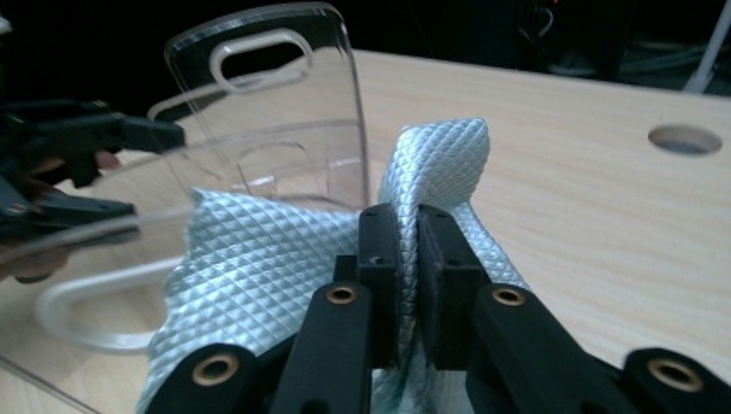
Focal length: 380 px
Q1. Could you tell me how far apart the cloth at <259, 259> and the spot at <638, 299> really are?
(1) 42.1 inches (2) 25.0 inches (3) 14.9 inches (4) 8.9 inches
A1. 4

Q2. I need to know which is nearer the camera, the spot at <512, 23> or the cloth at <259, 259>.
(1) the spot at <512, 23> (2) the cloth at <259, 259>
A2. 2

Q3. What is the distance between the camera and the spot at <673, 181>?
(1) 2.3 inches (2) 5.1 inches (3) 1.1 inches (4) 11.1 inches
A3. 4

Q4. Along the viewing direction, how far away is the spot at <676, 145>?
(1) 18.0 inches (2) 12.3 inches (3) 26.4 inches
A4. 2

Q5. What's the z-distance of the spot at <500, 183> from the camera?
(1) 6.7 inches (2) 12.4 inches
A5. 2

